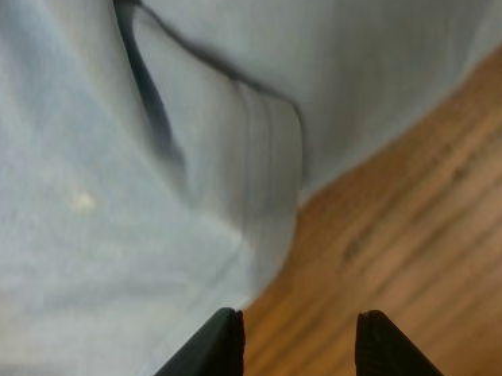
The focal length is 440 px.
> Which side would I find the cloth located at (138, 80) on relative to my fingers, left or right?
Compared with the jaws, the cloth located at (138, 80) is off to the left.
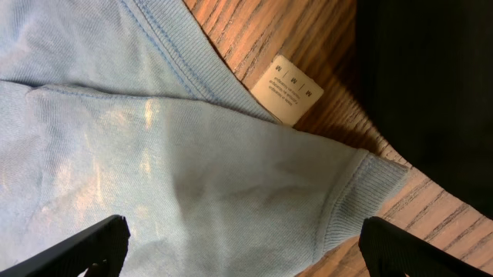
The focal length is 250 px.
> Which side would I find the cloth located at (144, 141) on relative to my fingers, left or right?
Compared with the jaws, the cloth located at (144, 141) is off to the left.
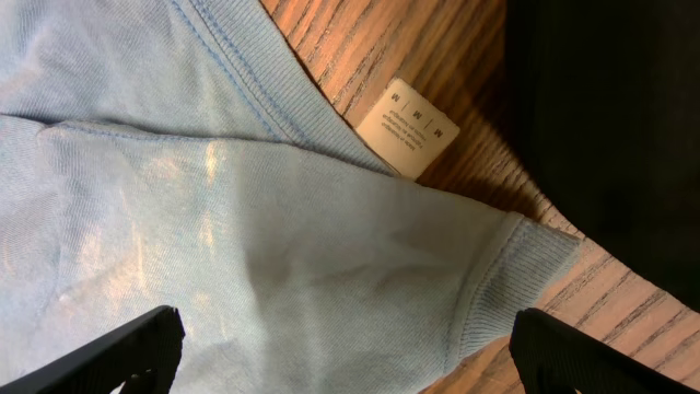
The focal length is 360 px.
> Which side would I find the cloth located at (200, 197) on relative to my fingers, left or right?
Compared with the jaws, the cloth located at (200, 197) is off to the left.
